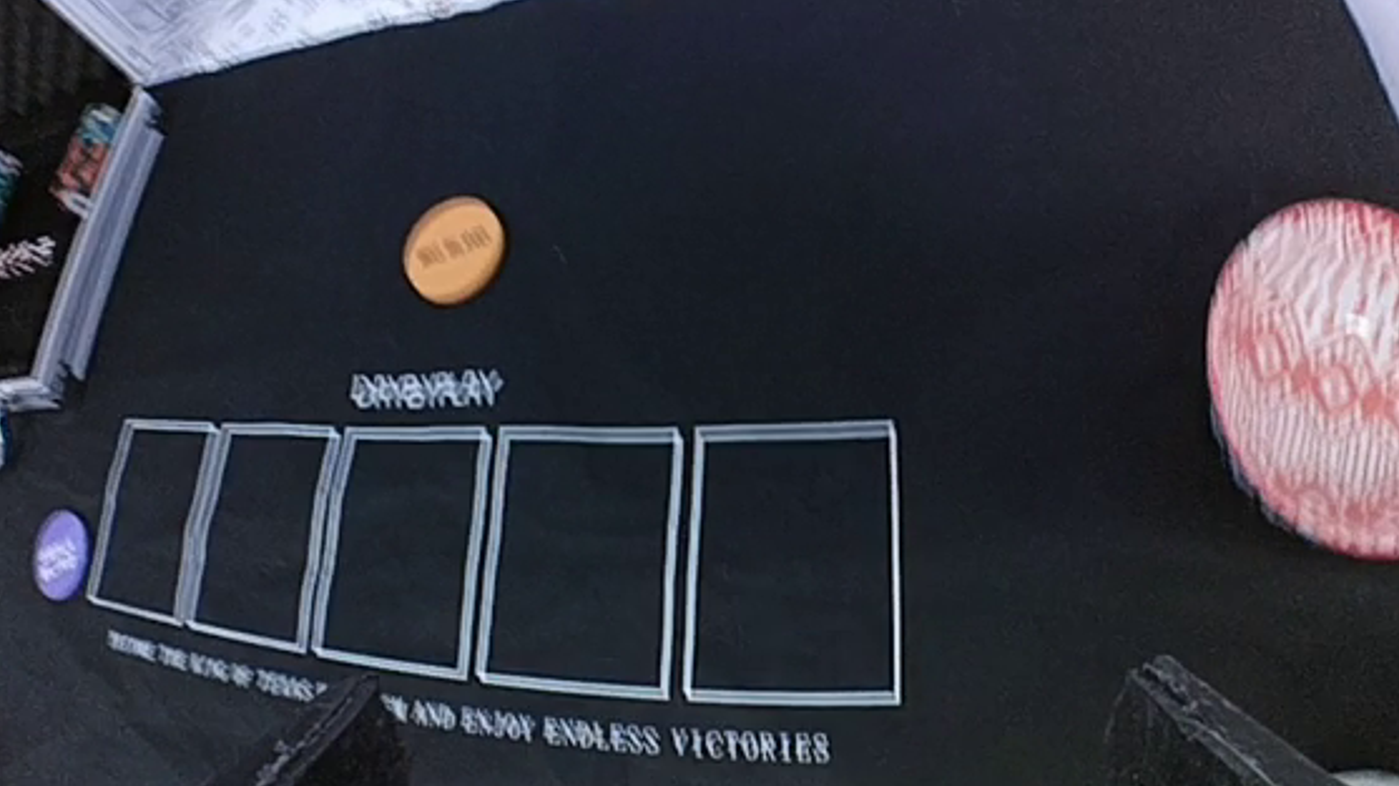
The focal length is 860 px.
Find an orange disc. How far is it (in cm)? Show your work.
Pixel: (458, 242)
Opposite edges: (418, 288), (494, 212)
Apparent size = sqrt((494 - 418)^2 + (288 - 212)^2) = 107 px
Real size: about 4.8 cm
Distance from the camera = focal length * real size / apparent size = 860 * 4.8 / 107 = 38.6 cm
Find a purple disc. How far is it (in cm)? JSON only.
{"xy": [64, 538], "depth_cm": 33.3}
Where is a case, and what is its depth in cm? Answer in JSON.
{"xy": [33, 53], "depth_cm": 41.4}
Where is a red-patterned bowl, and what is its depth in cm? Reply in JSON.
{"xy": [1362, 382], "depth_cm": 25.2}
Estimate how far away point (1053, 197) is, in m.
0.324
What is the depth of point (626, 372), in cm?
32.3
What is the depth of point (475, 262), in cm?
35.9
